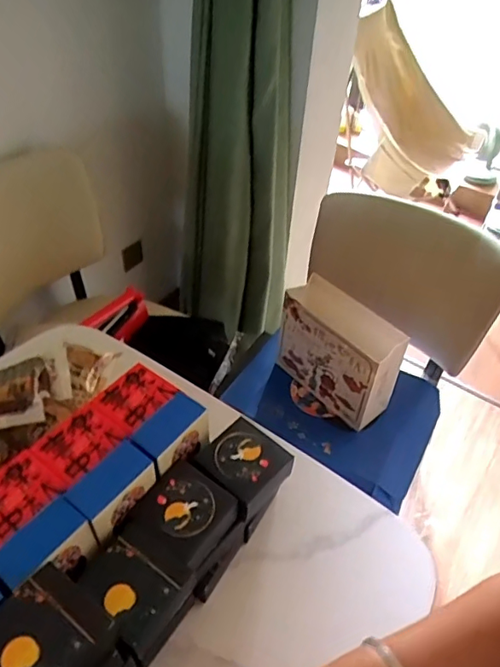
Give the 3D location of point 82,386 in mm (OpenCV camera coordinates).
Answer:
(-260, 83, 805)

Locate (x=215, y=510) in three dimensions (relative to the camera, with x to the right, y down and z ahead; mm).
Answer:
(-37, 192, 563)

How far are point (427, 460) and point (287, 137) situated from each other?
1.023m

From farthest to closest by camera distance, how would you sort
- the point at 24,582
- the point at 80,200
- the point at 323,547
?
1. the point at 80,200
2. the point at 323,547
3. the point at 24,582

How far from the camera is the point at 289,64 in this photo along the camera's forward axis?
1.314 meters

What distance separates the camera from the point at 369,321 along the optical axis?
1003mm

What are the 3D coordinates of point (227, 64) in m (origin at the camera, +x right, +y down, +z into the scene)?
(-0.056, -0.661, 1.275)

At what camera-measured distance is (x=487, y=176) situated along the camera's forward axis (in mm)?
2359

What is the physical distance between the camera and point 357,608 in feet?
2.095

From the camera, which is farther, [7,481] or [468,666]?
[7,481]

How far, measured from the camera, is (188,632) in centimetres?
59.3

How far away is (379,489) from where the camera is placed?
102.3cm

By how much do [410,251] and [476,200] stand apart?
1360mm

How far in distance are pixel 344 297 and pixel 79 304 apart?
77.0 cm

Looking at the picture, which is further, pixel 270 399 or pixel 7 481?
pixel 270 399

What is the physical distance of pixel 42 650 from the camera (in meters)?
0.421

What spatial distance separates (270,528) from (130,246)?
4.204ft

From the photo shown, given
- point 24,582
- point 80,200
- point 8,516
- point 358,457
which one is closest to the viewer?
point 24,582

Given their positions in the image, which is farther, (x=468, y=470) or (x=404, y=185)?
(x=404, y=185)

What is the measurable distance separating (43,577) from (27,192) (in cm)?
95.6

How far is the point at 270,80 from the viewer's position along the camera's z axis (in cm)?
126.9

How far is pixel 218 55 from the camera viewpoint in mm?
1280

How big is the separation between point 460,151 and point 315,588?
218.7 centimetres
